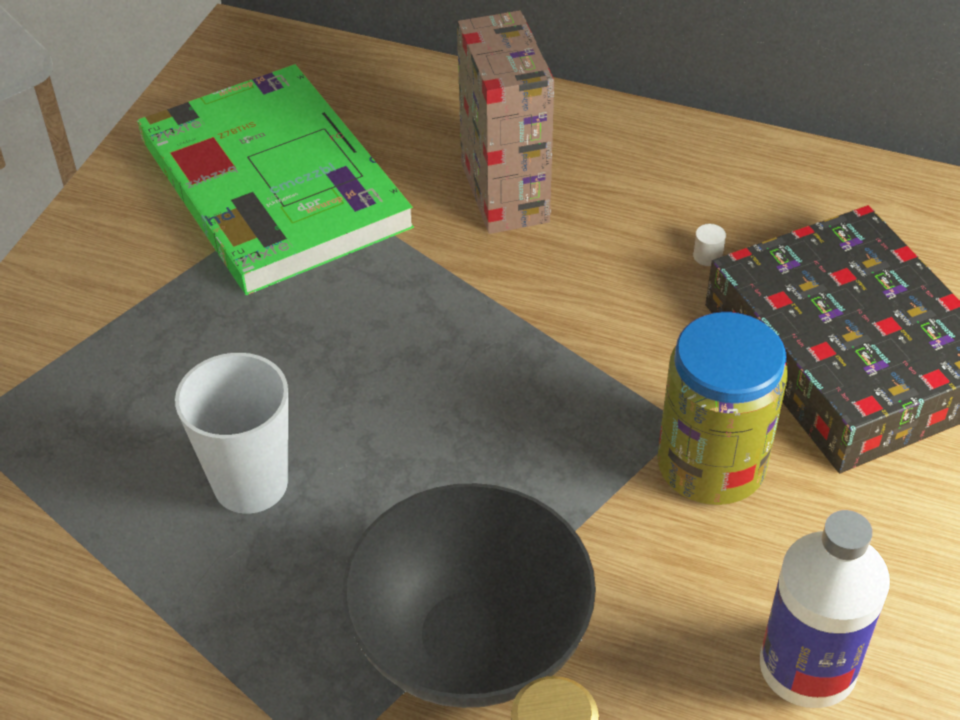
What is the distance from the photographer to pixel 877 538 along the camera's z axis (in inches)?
44.75

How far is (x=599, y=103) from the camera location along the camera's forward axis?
4.898ft

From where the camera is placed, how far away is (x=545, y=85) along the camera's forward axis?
125.5 cm

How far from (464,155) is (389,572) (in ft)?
1.567

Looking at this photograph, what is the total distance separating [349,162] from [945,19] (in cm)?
56.3

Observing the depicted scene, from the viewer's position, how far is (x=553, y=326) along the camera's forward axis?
1.289m

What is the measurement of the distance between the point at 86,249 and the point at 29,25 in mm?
1938

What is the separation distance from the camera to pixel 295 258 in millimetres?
1324

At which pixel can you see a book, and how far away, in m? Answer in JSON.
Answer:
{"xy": [274, 177], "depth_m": 1.385}

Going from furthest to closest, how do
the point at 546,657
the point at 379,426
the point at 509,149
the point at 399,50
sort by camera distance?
the point at 399,50
the point at 509,149
the point at 379,426
the point at 546,657

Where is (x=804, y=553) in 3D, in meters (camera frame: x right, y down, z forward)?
(0.212, 0.127, 0.967)

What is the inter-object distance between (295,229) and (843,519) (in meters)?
0.602

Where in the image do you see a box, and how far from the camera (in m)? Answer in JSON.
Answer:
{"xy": [852, 333], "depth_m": 1.202}

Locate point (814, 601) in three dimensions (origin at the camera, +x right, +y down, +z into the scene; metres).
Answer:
(0.216, 0.156, 0.957)

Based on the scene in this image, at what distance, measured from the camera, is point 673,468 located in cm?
114.7

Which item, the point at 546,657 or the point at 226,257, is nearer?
the point at 546,657

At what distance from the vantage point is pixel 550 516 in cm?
107.6

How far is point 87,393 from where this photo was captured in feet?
4.085

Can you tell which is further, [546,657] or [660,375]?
[660,375]
